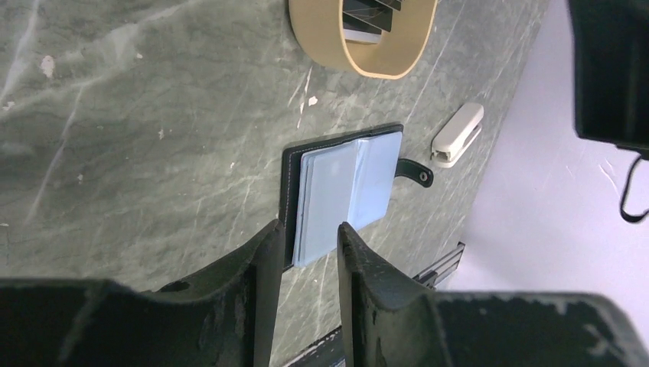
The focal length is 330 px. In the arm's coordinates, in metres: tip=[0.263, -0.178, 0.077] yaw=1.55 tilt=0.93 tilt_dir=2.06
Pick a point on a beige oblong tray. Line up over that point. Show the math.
Beige oblong tray: at (384, 60)
Spot straight below the gripper: (217, 175)
Gap right in the image ~ 0.122 m
Gap up in the image ~ 0.056 m
Image right, in the arm's axes = (cos(yaw), sin(yaw)) = (cos(1.55), sin(1.55)) = (0.021, 1.000)
Image up, in the arm's axes = (-sin(yaw), cos(yaw)) = (-1.000, 0.021)
Move = gap right * image right + gap up * image up = 0.122 * (0.021, 1.000) + 0.056 * (-1.000, 0.021) = (-0.053, 0.123) m
New position = tip + move = (0.263, -0.178) + (-0.053, 0.123) = (0.210, -0.055) m
Distance to move = sqrt((-0.053)**2 + 0.123**2) = 0.134 m
Lined up already (within 0.02 m)? 0.134 >= 0.02, so no
